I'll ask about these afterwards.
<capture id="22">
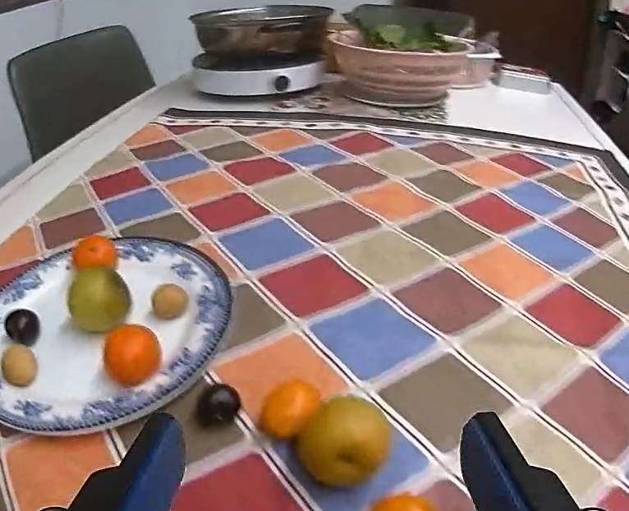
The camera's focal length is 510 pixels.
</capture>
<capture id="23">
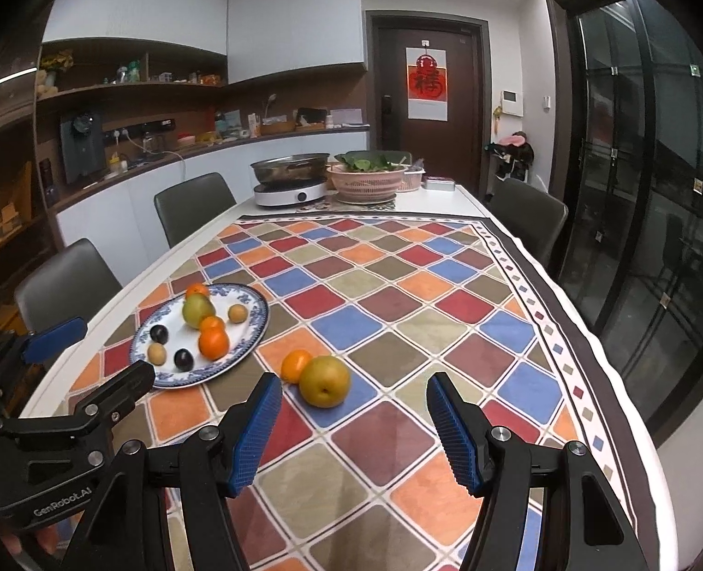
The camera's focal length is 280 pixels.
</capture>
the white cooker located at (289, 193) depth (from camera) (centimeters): 81
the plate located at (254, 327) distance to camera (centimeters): 34
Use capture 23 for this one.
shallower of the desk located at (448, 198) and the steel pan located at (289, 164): steel pan
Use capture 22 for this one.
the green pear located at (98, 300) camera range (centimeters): 34
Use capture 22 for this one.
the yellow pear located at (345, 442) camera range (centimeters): 24
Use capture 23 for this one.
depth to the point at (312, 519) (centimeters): 16
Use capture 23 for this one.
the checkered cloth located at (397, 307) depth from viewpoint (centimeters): 39
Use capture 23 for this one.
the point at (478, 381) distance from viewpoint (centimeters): 27
